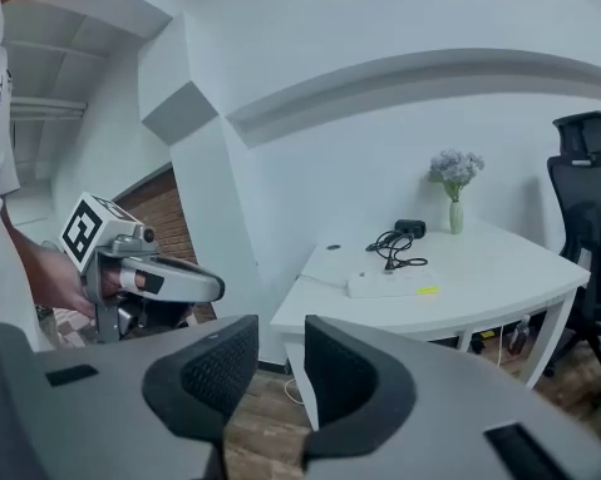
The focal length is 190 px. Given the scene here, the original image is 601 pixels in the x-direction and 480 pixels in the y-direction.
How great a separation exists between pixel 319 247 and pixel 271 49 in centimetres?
96.9

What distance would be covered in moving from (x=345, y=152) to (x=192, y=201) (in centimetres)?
83.7

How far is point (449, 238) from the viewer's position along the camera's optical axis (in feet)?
2.14

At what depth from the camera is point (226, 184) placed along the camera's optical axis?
0.83 m

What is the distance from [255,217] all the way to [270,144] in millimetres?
394

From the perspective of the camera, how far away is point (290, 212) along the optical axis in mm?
984

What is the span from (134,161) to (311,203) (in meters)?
1.38

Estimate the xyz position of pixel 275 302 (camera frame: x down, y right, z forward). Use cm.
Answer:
(34.9, -13.5, 102.4)

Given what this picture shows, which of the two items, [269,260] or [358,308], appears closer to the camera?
[358,308]

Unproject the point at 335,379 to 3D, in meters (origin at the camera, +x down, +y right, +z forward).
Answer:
(0.068, 0.018, 0.083)

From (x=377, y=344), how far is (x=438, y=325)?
0.36 metres

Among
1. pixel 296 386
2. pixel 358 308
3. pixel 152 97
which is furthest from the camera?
pixel 296 386

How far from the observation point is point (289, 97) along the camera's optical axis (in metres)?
0.74

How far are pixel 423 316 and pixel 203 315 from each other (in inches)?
64.87

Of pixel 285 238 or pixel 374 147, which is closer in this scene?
pixel 374 147

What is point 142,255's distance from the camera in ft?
0.58

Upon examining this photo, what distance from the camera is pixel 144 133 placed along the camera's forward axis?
3.174 ft

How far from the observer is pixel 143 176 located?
1066 mm

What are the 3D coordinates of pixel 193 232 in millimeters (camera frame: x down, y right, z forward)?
(-35, -607, 983)

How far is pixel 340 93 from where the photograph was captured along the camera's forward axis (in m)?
0.74

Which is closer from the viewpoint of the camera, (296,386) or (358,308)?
(358,308)

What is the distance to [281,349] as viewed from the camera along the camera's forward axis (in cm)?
103.8

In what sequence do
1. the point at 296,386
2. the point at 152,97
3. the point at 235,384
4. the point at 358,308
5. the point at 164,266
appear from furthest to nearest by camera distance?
the point at 296,386 → the point at 152,97 → the point at 358,308 → the point at 164,266 → the point at 235,384
